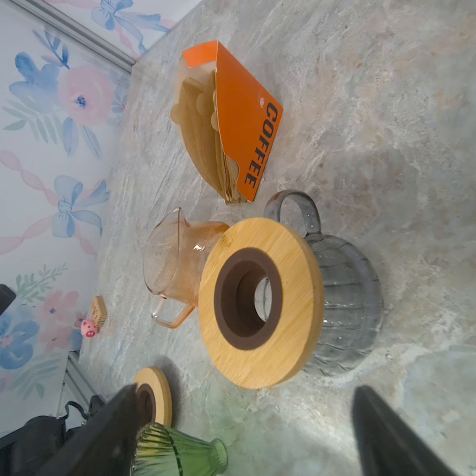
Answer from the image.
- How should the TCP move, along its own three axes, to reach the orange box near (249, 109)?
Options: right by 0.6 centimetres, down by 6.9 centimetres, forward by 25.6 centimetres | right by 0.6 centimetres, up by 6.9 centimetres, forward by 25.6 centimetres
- right by 0.6 centimetres, up by 6.9 centimetres, forward by 25.6 centimetres
